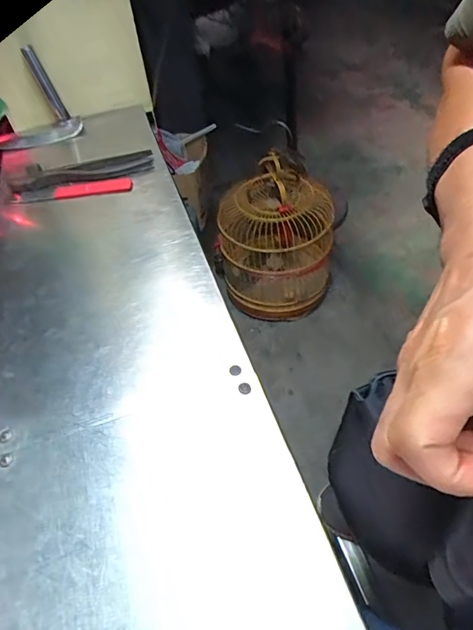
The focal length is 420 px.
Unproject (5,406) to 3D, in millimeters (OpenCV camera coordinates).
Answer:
(-194, 77, 355)

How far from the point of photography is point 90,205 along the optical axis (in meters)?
0.560

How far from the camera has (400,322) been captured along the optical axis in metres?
1.327

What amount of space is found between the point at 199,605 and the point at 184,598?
1.0cm

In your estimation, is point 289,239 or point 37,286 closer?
point 37,286

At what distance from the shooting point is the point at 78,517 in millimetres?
290

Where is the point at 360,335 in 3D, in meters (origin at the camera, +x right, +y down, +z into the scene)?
(0.382, 0.064, 1.305)

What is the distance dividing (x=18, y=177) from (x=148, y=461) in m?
0.471

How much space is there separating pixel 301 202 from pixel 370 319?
451mm

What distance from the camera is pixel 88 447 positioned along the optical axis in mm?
323

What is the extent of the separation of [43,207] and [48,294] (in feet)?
0.591

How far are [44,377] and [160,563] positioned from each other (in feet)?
0.617

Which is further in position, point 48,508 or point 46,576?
point 48,508

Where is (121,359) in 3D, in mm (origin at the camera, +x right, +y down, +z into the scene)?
(-102, 40, 375)

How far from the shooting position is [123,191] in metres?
0.565

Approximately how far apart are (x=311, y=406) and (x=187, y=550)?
0.884 metres

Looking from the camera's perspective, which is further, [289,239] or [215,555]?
[289,239]

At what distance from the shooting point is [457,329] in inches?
6.69

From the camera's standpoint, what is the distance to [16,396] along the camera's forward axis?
36.1 centimetres

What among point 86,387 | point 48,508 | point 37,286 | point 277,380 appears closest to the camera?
point 48,508

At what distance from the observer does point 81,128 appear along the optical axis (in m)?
0.725

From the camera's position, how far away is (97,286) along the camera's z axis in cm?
44.1

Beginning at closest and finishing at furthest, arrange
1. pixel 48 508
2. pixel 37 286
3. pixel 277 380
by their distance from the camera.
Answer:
pixel 48 508 < pixel 37 286 < pixel 277 380
